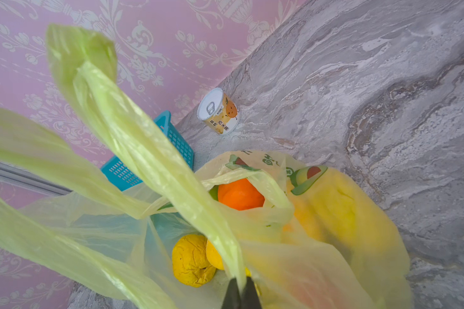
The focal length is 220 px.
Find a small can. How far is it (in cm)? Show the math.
Pixel: (218, 112)
Endpoints: (204, 97), (234, 128)
Size in pixels = sqrt((234 - 204)^2 + (128 - 97)^2) = 43 px
True size ≈ 9.2 cm
Distance = focal length * true size / size in pixels = 220 * 9.2 / 43 = 47.1 cm
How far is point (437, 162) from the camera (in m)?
0.219
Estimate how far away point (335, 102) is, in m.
0.325
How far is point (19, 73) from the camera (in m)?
0.529
